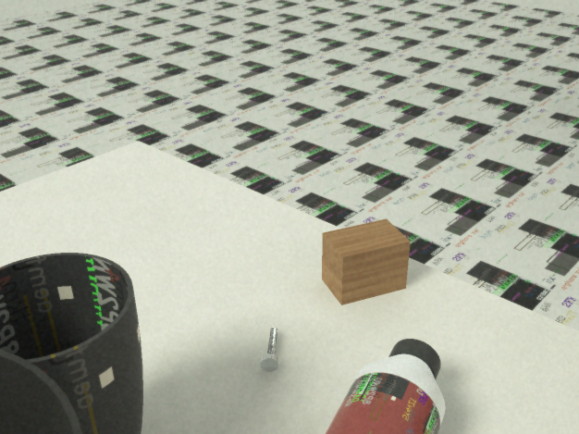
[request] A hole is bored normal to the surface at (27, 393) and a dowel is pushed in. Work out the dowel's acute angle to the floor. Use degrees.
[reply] 8°.
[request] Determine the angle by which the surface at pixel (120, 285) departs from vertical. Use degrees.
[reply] 0°.
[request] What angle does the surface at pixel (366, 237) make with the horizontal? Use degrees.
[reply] 0°.
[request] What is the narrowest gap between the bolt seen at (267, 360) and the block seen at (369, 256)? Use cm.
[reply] 6 cm.
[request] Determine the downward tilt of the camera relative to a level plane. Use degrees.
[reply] 30°.
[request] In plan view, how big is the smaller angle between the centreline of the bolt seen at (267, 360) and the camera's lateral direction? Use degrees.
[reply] 86°.
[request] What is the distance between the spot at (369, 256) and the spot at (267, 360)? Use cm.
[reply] 11 cm.
